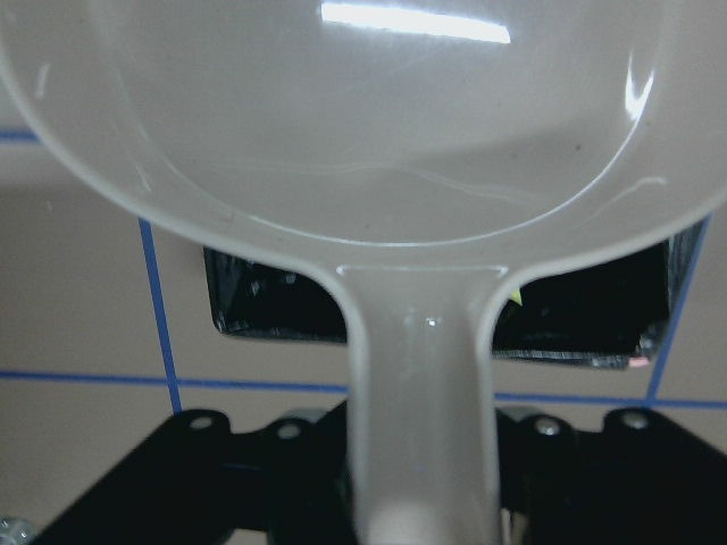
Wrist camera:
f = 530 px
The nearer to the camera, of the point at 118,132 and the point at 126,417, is the point at 118,132.
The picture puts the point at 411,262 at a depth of 14 cm.
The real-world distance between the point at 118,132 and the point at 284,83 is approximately 6 cm.
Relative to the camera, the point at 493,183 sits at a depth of 19 cm.
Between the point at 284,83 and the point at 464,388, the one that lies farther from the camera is the point at 284,83.
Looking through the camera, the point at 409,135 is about 20 cm away.
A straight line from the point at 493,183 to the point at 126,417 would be 47 cm long.
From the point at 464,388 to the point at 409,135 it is 12 cm.
